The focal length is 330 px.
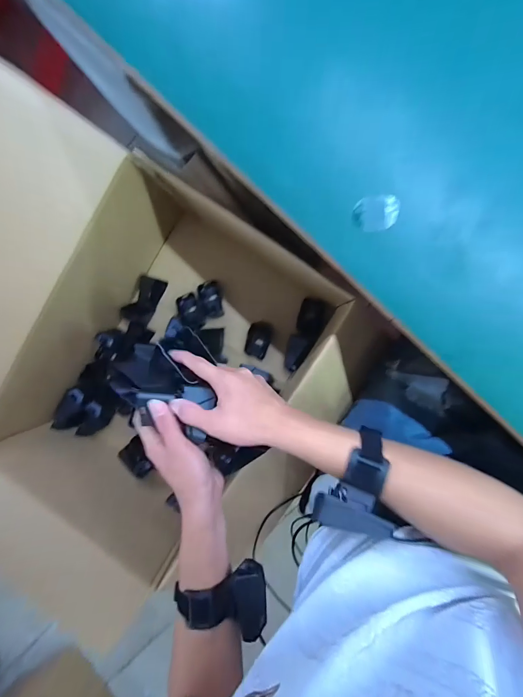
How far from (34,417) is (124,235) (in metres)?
0.36

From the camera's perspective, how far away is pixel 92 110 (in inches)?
36.42

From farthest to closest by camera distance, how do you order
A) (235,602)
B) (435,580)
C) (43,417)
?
1. (43,417)
2. (235,602)
3. (435,580)

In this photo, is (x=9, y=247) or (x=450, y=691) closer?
(x=450, y=691)

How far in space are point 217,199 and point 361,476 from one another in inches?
23.76

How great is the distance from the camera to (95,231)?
453 millimetres

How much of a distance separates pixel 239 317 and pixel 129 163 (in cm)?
30.2

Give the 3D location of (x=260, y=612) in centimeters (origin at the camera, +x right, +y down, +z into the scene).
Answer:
(-0.1, 28.3, 35.6)

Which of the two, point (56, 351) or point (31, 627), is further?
point (31, 627)

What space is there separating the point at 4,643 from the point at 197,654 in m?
1.65

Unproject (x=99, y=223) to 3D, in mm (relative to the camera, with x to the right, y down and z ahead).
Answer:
(-221, -170, 453)

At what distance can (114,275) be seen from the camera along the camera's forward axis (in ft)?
1.82

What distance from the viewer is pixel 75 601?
0.63 meters

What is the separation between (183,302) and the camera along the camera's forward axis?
2.096ft

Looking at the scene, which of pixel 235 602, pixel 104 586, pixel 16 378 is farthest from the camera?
pixel 104 586

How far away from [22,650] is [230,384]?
1819 millimetres

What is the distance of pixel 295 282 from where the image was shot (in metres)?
0.63

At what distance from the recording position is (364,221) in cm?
30.1

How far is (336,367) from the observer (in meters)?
0.45

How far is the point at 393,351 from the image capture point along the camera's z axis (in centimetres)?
47.0

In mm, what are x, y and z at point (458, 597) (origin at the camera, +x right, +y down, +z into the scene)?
(170, 214, 285)

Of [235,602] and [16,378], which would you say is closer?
[235,602]

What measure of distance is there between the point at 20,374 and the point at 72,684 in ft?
4.14
